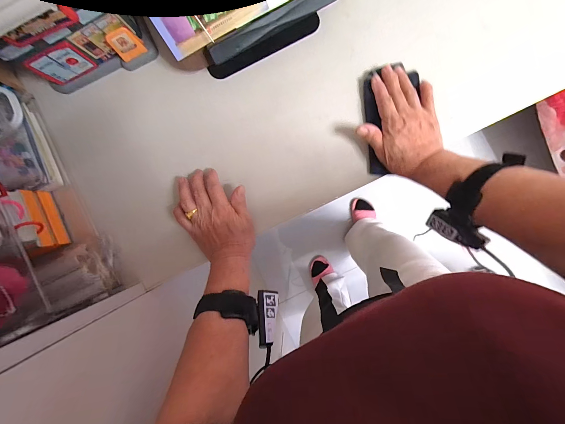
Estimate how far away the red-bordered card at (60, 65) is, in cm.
38.4
